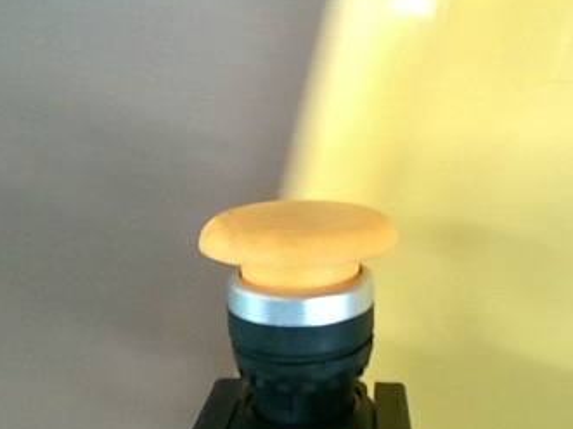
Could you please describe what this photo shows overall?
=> A mushroom-shaped button with an orange-yellow cap stands upright, with a silver ring and a black body beneath the cap. Behind it, the blurry background is grey on the left and bright yellow on the right.
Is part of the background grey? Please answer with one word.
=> Yes
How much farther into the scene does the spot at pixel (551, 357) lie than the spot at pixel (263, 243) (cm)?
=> about 9.6 centimetres
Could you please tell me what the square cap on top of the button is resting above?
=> The cap is round, above a silver ring.
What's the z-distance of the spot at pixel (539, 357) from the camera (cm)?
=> about 22.5 centimetres
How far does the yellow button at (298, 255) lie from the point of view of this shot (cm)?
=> about 12.6 centimetres
